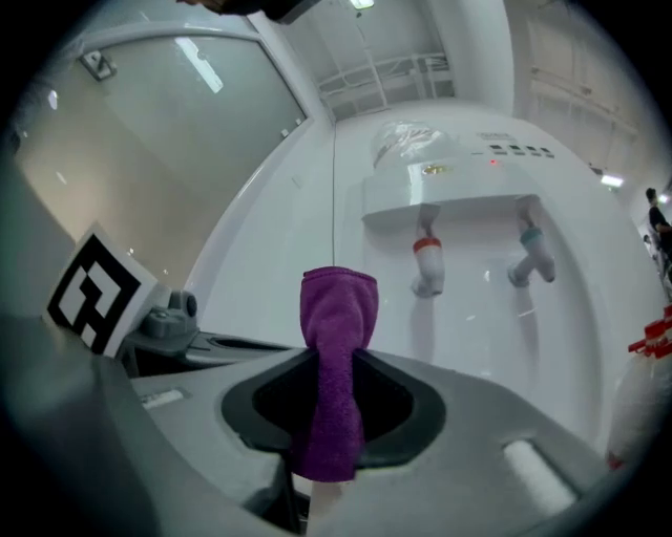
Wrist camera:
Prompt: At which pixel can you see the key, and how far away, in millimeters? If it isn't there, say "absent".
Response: absent

Prompt: Compute the depth of the purple terry cloth in camera coordinates. Give it in millimeters. Number only. If it isn't there, say "absent".
Response: 104

